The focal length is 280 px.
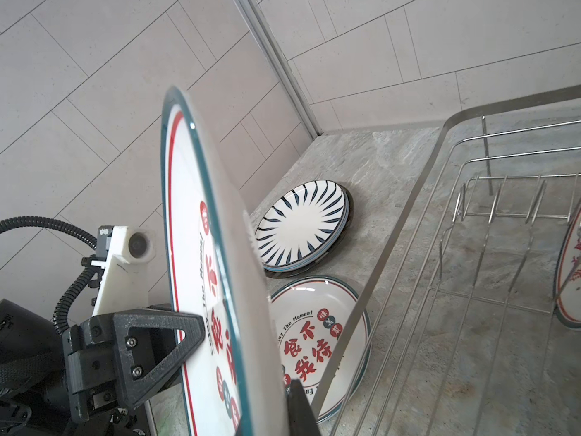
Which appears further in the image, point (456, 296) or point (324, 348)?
point (324, 348)

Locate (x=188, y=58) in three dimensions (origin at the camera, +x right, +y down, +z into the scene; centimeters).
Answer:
(-24.0, -34.3, 65.5)

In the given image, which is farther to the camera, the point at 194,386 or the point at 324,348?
the point at 324,348

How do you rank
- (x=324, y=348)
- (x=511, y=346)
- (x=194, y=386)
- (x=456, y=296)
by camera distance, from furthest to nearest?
(x=324, y=348)
(x=456, y=296)
(x=511, y=346)
(x=194, y=386)

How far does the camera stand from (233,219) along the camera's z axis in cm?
6.3

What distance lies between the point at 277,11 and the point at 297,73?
0.14 m

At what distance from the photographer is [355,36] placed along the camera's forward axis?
595mm

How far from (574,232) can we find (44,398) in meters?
0.54

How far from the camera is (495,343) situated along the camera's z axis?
28.1cm

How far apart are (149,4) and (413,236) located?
2.223 ft

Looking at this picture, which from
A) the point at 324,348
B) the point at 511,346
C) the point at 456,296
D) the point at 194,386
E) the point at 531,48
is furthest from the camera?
the point at 531,48

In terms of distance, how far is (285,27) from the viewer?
2.276ft

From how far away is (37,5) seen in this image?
0.50m

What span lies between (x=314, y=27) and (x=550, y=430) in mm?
701

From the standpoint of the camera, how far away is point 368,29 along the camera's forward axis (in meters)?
0.57

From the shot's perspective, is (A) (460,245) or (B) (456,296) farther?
(A) (460,245)

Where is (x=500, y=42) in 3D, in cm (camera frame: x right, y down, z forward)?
(30.6, -23.9, 45.6)

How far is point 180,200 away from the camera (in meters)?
0.17

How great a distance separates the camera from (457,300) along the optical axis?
1.074 ft

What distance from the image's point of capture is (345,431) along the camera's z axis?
291 millimetres

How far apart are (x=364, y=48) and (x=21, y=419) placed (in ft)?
2.41

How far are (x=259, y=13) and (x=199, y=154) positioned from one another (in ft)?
2.57

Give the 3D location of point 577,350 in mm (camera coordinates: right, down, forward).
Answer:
(245, 107, 251)
